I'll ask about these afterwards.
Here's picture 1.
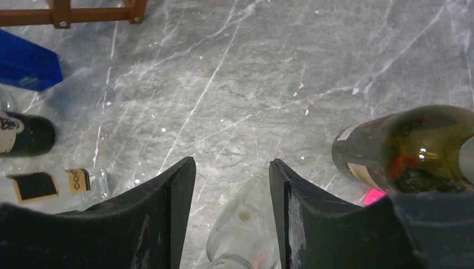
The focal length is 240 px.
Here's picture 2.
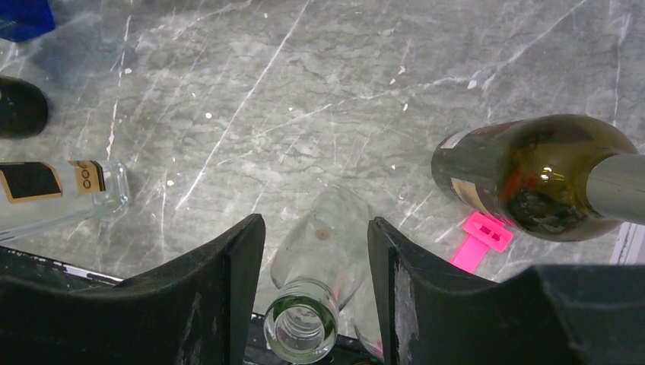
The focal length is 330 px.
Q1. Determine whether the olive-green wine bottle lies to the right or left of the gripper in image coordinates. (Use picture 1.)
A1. left

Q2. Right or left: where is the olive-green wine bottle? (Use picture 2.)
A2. left

